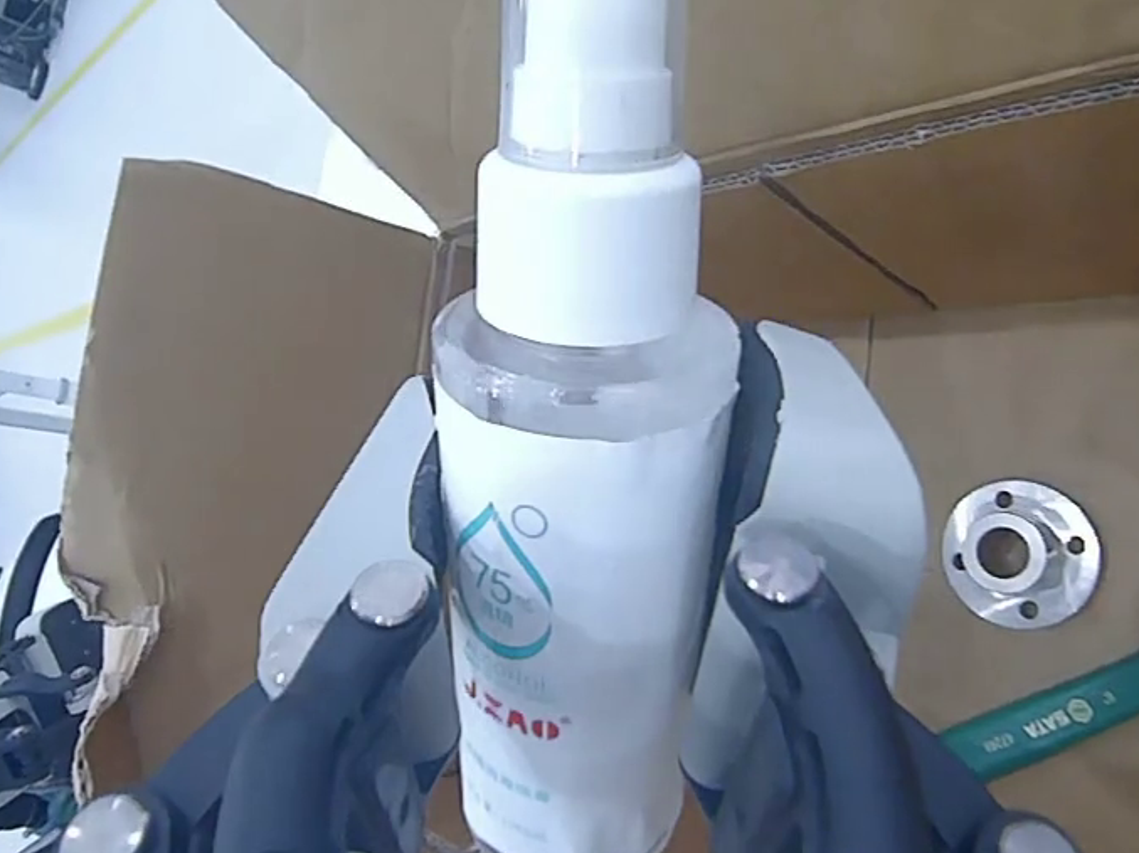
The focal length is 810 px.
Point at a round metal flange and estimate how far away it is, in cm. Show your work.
Position in the image: (1025, 554)
Opposite edges: (1022, 480), (1022, 630)
Size in pixels = 630 − 480 = 150 px
Actual size ≈ 5.7 cm
Depth = focal length × actual size ÷ size in pixels = 810 × 5.7 ÷ 150 = 30.8 cm
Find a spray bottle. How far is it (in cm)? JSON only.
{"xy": [574, 551], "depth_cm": 10.1}
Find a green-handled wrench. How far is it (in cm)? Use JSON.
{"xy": [1126, 688], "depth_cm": 27.2}
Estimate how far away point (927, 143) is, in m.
0.207
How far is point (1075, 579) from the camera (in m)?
0.293
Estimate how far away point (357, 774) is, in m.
0.074
